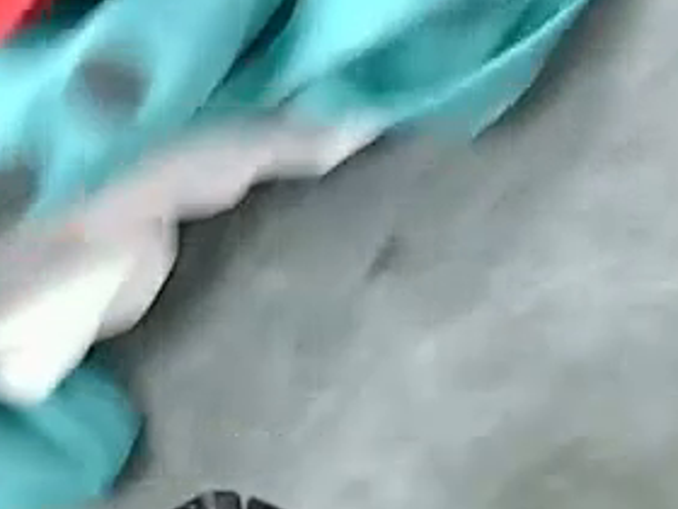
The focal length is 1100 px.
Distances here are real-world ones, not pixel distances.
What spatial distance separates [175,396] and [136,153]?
2.45 inches

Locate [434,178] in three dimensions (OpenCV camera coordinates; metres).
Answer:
(0.017, -0.014, 0.201)

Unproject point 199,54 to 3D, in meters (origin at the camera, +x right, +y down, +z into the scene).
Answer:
(-0.018, -0.025, 0.142)

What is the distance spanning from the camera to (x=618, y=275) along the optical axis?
0.195 meters

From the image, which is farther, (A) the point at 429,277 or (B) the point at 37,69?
(A) the point at 429,277

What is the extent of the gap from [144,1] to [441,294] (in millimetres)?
80

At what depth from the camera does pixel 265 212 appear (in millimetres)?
201

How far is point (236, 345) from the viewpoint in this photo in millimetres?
195

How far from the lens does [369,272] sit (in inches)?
7.76

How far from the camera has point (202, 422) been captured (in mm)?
191

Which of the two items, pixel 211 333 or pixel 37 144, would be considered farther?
pixel 211 333

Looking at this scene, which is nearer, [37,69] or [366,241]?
[37,69]

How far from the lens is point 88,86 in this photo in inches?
5.41

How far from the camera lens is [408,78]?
0.559 ft

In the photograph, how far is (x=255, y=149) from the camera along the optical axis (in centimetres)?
17.3

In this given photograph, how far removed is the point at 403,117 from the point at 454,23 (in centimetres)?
1.6

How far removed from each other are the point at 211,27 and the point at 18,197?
33 mm

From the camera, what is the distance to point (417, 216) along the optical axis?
19.9 centimetres

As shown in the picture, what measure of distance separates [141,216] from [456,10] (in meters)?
0.056

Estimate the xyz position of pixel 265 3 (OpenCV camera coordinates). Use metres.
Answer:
(-0.010, -0.033, 0.150)

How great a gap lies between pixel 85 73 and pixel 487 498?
9.8cm
